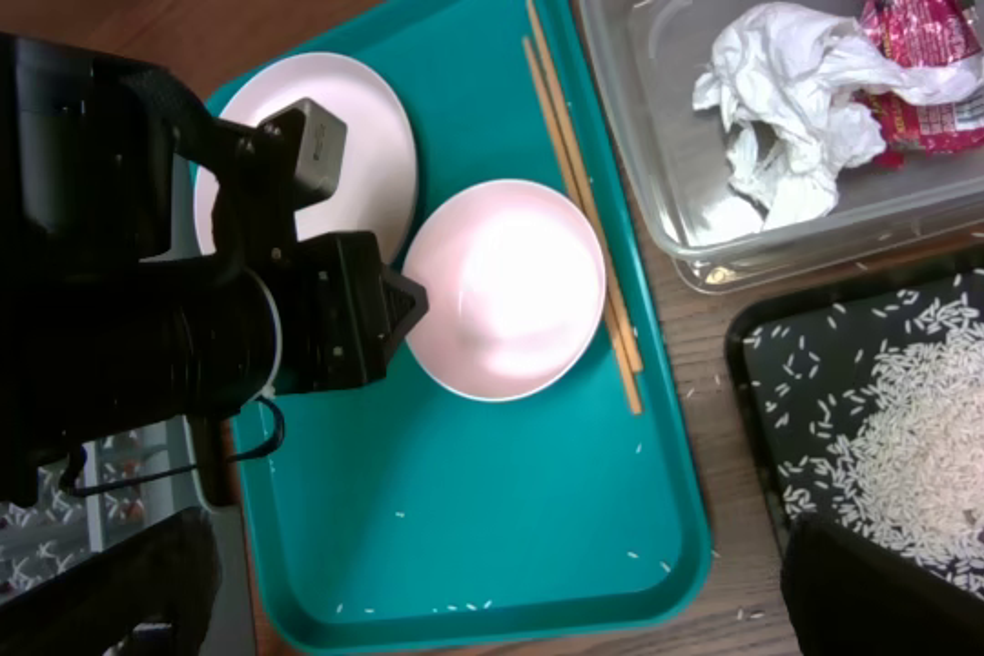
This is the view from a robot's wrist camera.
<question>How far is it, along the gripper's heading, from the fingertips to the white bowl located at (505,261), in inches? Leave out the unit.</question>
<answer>11</answer>
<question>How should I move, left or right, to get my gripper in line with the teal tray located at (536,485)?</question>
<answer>right</answer>
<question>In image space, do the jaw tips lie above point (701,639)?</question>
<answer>yes</answer>
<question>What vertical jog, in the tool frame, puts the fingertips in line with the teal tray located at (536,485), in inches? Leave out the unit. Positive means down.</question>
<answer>6</answer>
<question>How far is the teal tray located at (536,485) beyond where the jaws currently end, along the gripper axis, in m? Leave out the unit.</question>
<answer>0.21</answer>
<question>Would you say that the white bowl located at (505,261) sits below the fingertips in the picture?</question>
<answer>no</answer>
